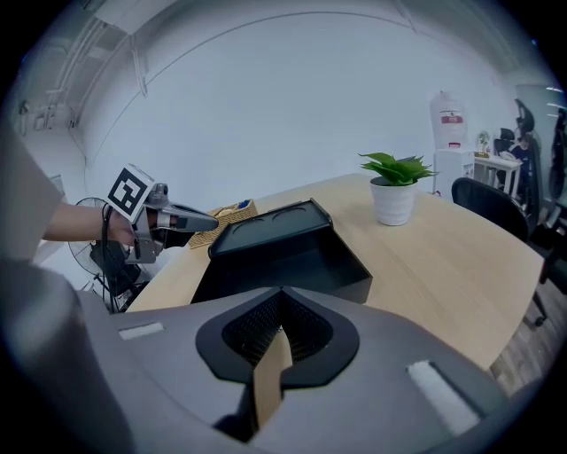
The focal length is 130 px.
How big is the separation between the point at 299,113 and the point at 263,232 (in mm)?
853

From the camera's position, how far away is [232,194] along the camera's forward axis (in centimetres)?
93.4

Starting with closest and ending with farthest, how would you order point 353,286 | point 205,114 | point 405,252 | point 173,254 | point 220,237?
1. point 353,286
2. point 405,252
3. point 220,237
4. point 173,254
5. point 205,114

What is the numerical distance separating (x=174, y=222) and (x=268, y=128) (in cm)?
83.4

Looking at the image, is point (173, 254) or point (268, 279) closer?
point (268, 279)

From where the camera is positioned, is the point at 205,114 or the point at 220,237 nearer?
the point at 220,237

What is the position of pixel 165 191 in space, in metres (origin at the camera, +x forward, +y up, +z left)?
(0.195, 0.060, 0.219)

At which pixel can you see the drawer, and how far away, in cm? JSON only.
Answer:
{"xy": [286, 267], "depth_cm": 24.5}

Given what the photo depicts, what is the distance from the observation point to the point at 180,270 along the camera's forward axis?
352mm

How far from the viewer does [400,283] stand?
14.6cm

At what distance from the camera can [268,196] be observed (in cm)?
90.4

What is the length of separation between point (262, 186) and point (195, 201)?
1.862 feet

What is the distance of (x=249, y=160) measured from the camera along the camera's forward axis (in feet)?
2.742

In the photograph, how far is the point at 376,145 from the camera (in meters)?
0.770

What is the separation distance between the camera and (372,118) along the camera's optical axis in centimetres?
68.8

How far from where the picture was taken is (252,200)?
0.493 meters

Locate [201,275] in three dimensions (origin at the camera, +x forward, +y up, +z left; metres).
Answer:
(0.304, -0.135, 0.216)

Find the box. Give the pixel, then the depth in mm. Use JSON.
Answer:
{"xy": [268, 228], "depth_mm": 278}

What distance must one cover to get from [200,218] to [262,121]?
823 millimetres
